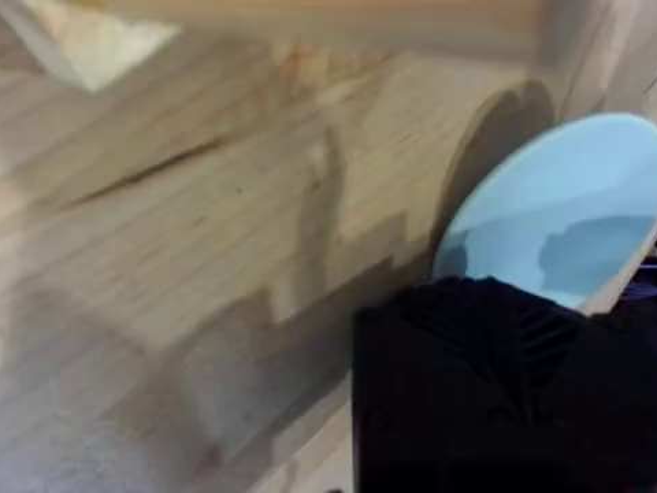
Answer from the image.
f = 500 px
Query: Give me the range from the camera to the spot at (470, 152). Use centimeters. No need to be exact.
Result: It's roughly 18 cm from the lens.
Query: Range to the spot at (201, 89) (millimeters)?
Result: Close to 94 mm.
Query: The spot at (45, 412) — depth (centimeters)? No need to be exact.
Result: Maybe 9 cm.
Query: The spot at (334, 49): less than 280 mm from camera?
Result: Yes
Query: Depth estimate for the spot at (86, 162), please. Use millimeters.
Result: Estimated at 84 mm.
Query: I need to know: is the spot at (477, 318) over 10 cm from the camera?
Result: Yes
